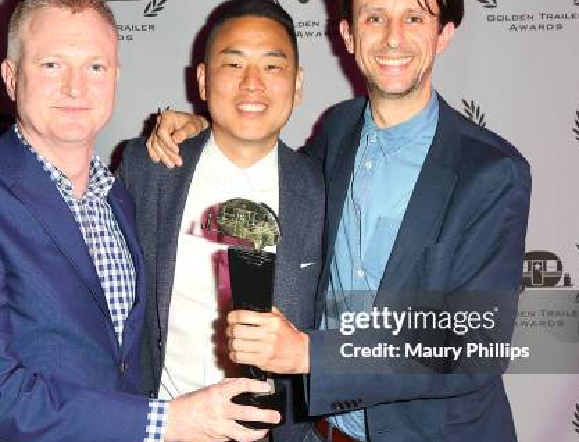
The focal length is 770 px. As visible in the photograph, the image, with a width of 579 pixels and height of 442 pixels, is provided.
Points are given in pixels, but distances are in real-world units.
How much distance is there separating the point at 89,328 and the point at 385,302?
863mm

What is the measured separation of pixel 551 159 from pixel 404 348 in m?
1.67

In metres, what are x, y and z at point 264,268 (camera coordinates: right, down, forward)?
(-0.06, 0.11, 1.76)

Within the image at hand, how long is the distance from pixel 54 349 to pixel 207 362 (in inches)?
28.0

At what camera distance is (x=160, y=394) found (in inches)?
98.2

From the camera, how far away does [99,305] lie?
1.91m

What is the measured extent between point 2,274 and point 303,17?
2.08m

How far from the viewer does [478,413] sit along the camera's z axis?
2357mm

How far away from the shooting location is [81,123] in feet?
6.51

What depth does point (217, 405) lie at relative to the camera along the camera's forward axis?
1820 millimetres

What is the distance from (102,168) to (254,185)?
0.58 meters

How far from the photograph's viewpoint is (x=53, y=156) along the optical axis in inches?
80.0

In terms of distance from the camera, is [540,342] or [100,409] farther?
[540,342]

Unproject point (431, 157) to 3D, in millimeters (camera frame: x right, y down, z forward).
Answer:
(428, -191, 2350)

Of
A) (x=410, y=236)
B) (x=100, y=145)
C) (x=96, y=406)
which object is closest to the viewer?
(x=96, y=406)

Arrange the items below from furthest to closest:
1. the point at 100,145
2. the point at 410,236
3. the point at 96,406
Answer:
1. the point at 100,145
2. the point at 410,236
3. the point at 96,406

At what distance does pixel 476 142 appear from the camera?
2374 mm

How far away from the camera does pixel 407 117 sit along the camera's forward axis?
2537mm

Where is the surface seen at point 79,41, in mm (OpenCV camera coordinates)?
(-551, -473, 1990)

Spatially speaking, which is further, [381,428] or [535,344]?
[535,344]

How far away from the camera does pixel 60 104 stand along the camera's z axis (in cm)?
196

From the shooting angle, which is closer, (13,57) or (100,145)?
(13,57)

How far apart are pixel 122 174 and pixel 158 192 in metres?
0.19
